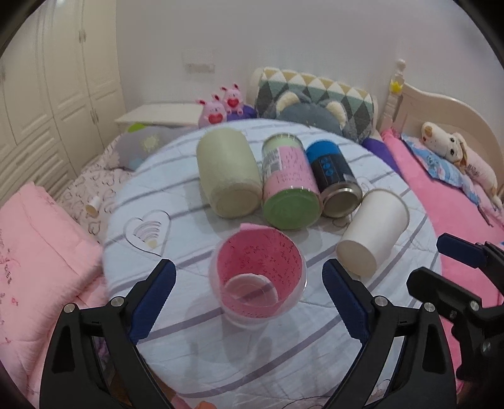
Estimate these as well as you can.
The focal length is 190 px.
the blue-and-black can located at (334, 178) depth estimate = 215 mm
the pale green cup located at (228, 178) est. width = 70 mm
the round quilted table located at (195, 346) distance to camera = 129 mm
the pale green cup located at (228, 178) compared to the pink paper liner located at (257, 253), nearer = the pink paper liner
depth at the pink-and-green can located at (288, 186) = 189 mm
